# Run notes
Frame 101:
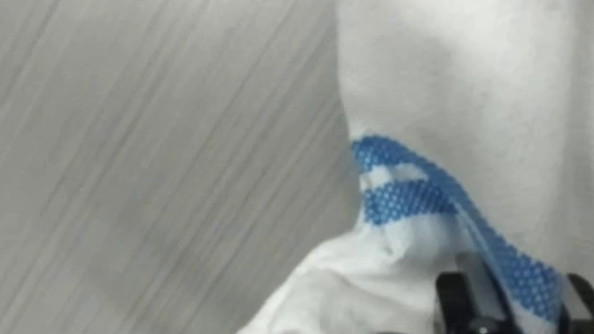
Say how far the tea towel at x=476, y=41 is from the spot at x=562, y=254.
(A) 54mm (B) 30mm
A
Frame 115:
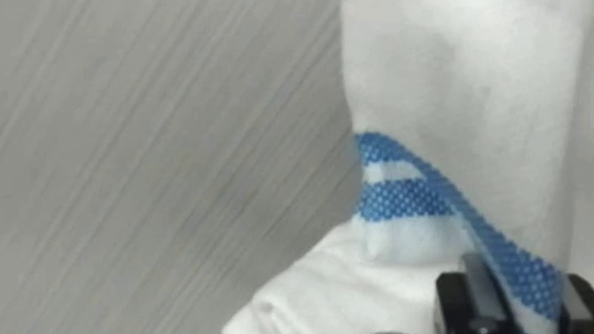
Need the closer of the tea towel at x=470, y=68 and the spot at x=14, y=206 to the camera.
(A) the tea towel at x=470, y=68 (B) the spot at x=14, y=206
A
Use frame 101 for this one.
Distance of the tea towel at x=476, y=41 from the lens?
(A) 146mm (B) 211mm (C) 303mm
A
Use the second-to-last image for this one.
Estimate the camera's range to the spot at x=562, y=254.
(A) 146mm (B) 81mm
A
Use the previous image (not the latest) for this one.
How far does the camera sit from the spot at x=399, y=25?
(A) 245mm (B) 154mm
B
